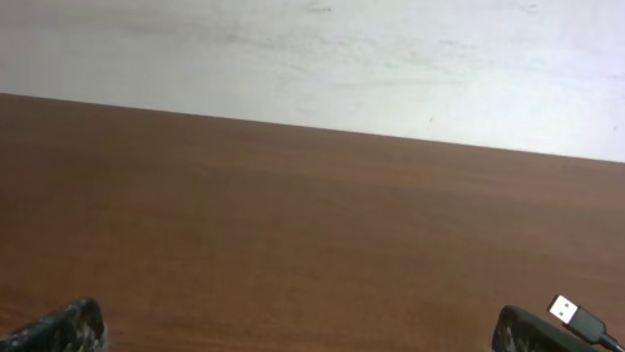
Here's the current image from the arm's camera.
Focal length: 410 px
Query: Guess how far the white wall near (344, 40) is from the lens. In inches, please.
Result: It's roughly 22.3 in from the lens.
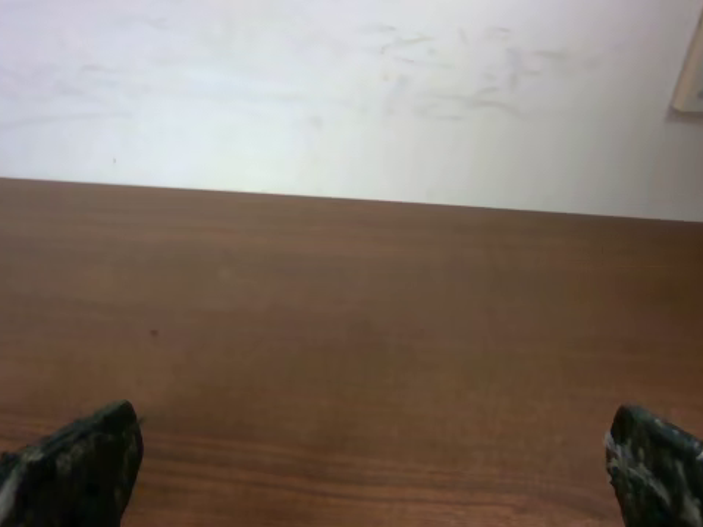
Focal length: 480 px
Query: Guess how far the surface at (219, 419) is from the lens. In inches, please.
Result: It's roughly 12.3 in from the lens.
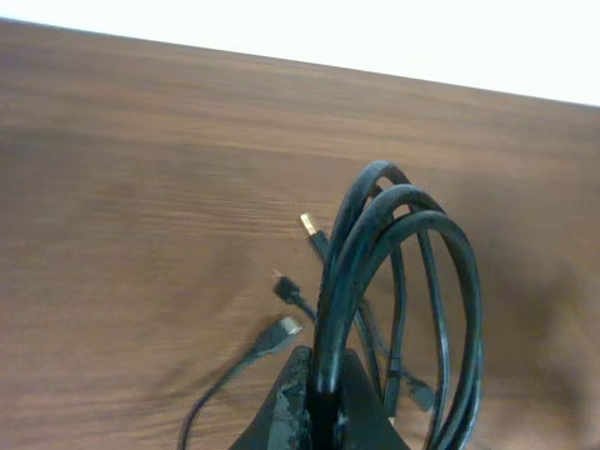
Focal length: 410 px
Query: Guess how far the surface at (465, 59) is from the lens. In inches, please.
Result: It's roughly 20.1 in from the lens.
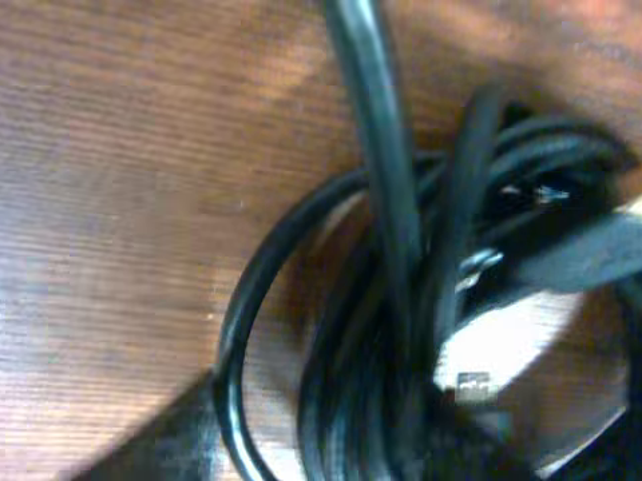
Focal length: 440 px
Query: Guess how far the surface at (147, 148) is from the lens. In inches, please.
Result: It's roughly 3.3 in from the lens.
